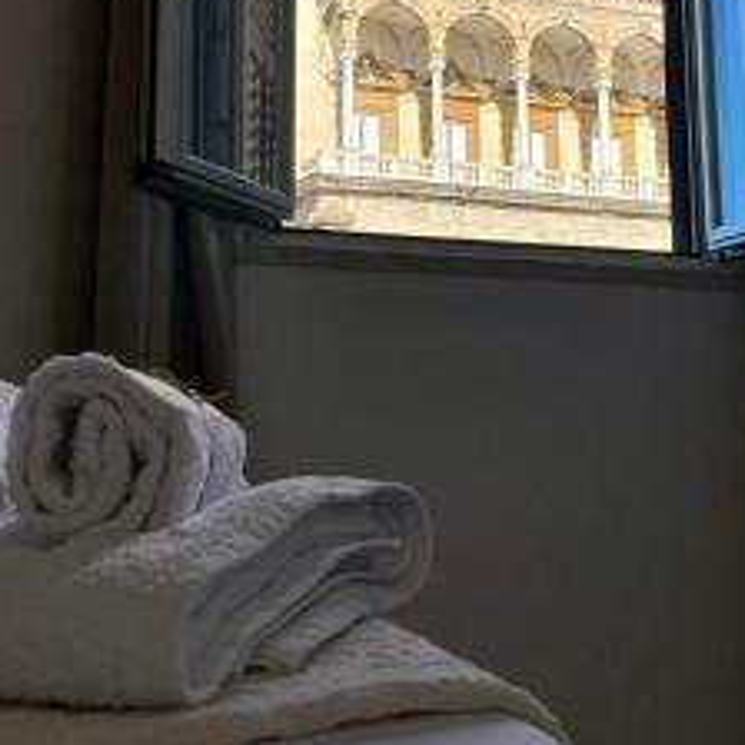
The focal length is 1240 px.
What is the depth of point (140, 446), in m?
0.69
